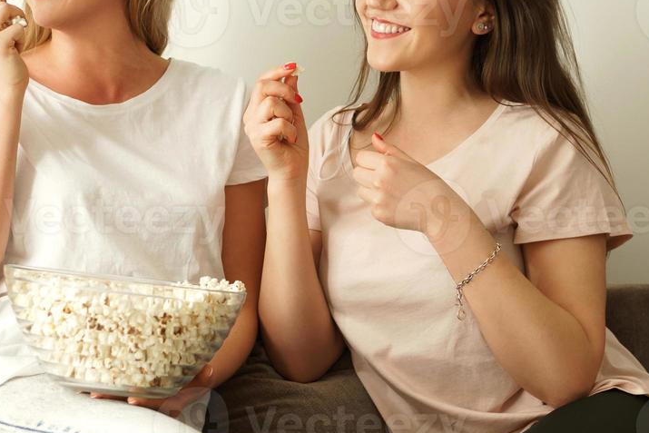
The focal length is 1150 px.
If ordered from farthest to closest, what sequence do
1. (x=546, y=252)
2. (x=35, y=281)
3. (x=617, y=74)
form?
(x=617, y=74), (x=546, y=252), (x=35, y=281)

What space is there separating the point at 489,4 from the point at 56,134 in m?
0.65

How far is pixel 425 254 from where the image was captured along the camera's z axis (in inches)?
64.3

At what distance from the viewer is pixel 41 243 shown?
4.81 feet

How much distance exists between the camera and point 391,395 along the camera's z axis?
1.66 metres

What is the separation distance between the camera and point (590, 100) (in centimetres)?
206

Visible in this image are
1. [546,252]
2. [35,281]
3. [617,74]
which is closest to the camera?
[35,281]

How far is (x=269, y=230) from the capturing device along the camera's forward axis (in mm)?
1613

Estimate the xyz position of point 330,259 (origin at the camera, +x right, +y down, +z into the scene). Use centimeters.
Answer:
(1, 6, 170)

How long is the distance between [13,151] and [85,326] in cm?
29

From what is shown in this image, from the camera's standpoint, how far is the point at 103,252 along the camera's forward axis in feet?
4.83

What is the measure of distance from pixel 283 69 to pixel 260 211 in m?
0.25

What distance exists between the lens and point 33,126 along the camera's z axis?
4.99 feet

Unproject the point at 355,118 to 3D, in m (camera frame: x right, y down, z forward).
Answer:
(0.05, -0.15, 1.78)

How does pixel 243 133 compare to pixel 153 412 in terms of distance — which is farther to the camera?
pixel 243 133

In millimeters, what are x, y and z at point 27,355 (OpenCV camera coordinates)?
(-368, 172, 1399)

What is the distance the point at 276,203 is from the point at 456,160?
27 centimetres

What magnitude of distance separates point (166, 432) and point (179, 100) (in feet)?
1.81

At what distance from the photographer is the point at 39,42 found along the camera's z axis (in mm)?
1659

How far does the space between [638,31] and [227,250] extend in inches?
34.1

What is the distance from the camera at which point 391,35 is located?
1.66 m

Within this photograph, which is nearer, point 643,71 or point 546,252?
point 546,252

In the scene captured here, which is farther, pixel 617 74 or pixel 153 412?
pixel 617 74
